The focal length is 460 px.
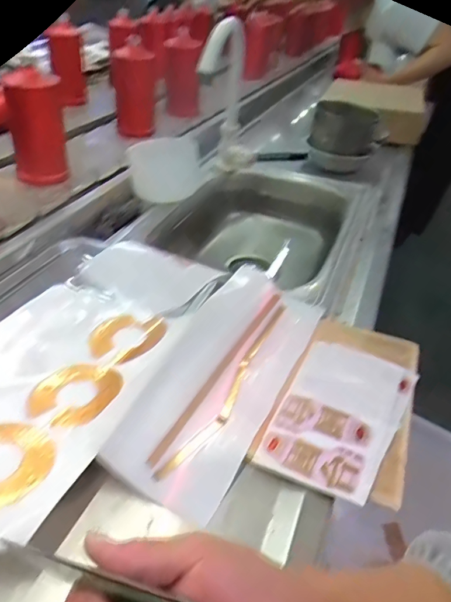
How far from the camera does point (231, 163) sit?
95.9 cm

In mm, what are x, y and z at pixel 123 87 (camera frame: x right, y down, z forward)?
(-226, -474, 1017)

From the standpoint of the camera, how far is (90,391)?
1.486 feet

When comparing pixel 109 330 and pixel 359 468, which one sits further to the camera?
pixel 109 330

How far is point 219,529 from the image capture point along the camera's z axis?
37.1cm

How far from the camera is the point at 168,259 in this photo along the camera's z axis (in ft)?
2.078

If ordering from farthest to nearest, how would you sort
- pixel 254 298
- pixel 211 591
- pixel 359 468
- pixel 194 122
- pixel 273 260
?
pixel 194 122 → pixel 273 260 → pixel 254 298 → pixel 359 468 → pixel 211 591

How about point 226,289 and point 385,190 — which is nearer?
point 226,289

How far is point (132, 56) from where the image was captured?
987 millimetres

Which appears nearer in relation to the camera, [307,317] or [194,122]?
[307,317]

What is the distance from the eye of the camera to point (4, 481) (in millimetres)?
364

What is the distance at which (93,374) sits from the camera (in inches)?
18.70

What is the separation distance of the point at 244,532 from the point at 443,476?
30.27 inches

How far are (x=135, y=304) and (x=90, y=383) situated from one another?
0.150 meters

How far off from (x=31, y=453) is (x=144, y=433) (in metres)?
0.095

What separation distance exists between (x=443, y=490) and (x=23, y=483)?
35.68 inches

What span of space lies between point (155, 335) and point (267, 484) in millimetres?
205

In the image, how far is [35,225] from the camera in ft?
2.244

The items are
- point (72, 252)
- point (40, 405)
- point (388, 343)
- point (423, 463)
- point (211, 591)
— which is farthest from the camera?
point (423, 463)

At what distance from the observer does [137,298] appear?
596mm

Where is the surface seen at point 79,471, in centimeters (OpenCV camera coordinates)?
(-11.8, 13.8, 37.0)

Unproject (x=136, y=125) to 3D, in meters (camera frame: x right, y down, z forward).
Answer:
(-0.201, -0.397, 1.040)

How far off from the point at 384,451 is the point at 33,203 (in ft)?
2.031
